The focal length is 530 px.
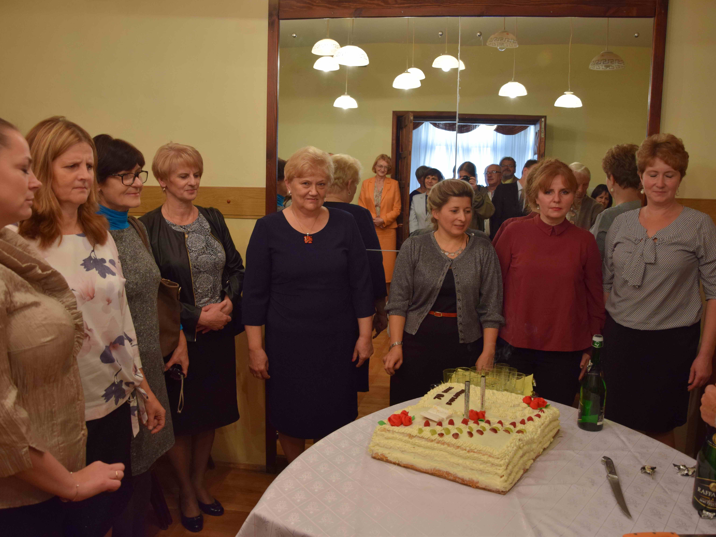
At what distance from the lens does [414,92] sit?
9.51ft

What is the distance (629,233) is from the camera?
2.30 m

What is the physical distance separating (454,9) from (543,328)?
1666mm

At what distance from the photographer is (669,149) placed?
2.19 meters

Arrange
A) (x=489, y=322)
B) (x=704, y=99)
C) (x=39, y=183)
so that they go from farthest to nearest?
(x=704, y=99), (x=489, y=322), (x=39, y=183)

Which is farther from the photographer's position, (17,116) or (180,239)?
(17,116)

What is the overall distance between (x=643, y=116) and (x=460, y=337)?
60.9 inches

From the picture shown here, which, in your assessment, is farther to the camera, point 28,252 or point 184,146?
point 184,146

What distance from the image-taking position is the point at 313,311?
2314 millimetres

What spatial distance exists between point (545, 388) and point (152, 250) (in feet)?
5.77

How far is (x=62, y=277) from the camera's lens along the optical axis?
3.86ft

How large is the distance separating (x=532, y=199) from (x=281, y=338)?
49.8 inches

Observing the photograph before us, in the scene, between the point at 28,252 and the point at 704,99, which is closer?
the point at 28,252

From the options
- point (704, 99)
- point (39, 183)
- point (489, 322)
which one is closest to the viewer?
point (39, 183)

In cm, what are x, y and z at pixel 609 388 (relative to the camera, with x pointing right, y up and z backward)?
(110, -53, -234)

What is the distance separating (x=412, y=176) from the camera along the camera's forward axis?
2927 mm

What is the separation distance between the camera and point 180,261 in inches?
89.5

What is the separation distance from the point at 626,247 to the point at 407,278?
0.95 metres

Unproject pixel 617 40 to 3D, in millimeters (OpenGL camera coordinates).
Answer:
(1303, 1145, -2671)

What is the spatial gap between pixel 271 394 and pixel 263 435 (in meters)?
0.68

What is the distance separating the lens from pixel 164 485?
9.24 feet

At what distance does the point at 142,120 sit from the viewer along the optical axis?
9.60 feet

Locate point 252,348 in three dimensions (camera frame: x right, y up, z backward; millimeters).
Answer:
(-478, -359, -2391)
